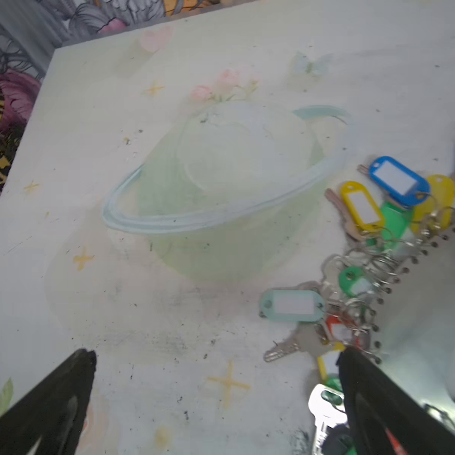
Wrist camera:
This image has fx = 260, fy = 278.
Operator: Tell me the distance between the camera and the yellow plastic tag at (366,214). Measure in millimeters.
Robot: About 215 mm from the camera.
Operator: distance left right from fingers to the yellow plastic tag at (366,214) (millimeters)?
Robot: It comes to 129 mm right.
